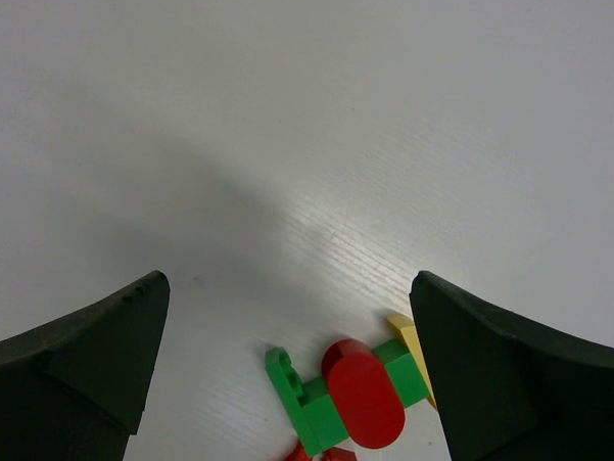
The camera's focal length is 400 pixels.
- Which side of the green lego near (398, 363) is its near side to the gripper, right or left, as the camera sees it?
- Left
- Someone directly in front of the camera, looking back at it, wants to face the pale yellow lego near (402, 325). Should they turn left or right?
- Left
